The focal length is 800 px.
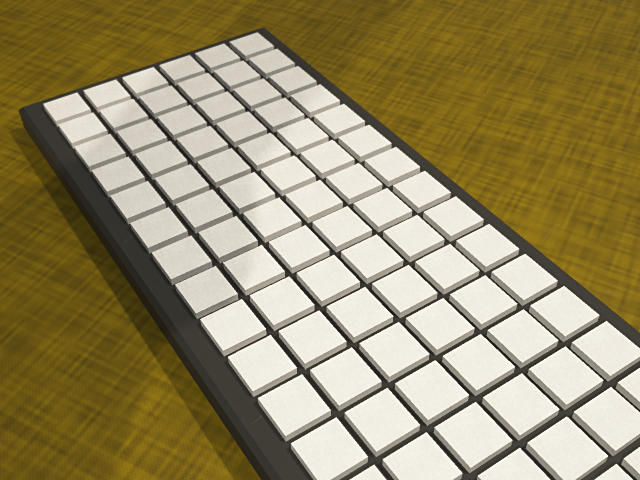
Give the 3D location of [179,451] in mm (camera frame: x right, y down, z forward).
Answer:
(-44, 67, 253)

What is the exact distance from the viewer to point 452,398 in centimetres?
24.4

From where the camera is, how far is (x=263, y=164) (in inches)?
12.93

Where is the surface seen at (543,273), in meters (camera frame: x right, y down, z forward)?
(0.078, 0.012, 0.281)

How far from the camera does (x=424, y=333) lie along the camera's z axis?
26.3cm

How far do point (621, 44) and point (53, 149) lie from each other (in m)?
0.294

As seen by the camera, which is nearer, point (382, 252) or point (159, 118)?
point (382, 252)

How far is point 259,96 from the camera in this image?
362 millimetres

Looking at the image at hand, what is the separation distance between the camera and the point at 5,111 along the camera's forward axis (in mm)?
389

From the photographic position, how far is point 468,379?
0.817ft

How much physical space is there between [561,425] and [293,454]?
7.9 centimetres

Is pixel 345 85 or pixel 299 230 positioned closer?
pixel 299 230

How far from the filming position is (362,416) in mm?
240

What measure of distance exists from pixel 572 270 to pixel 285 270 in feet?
0.364

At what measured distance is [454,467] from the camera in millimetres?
227
